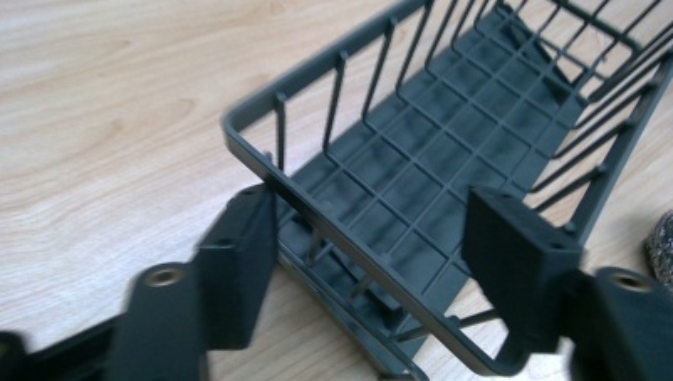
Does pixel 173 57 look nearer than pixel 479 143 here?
No

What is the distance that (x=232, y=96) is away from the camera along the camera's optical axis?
227 mm

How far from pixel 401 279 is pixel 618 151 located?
88mm

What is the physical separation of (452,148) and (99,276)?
0.186 metres

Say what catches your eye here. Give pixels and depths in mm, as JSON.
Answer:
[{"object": "steel-wool ball", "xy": [672, 240], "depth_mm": 194}]

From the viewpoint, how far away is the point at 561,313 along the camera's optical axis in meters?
0.069

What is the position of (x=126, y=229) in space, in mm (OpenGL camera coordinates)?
(-103, -19, -178)

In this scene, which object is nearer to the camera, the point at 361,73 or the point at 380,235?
the point at 380,235

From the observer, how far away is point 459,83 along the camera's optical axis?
0.222m

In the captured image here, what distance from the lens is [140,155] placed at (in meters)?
0.198

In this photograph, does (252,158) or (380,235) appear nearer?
(252,158)

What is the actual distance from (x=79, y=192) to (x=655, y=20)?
1.614ft

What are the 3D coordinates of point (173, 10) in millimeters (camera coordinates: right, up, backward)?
(-115, 126, -254)

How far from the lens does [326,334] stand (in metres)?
0.170

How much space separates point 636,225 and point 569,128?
73 mm

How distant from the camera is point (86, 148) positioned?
0.640 feet

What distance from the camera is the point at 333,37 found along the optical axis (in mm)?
265

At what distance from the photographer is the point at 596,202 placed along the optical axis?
3.43 inches
